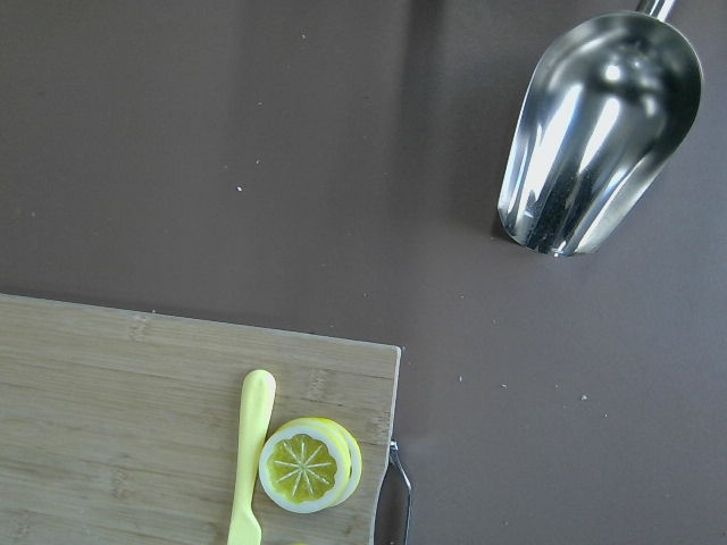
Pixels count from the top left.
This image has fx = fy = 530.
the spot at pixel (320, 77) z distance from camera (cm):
37.2
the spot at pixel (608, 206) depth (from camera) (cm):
32.0
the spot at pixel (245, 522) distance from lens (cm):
34.8
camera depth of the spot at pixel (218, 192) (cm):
38.0
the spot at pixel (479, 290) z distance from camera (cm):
35.3
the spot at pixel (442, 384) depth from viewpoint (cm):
35.5
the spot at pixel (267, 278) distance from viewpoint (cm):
37.3
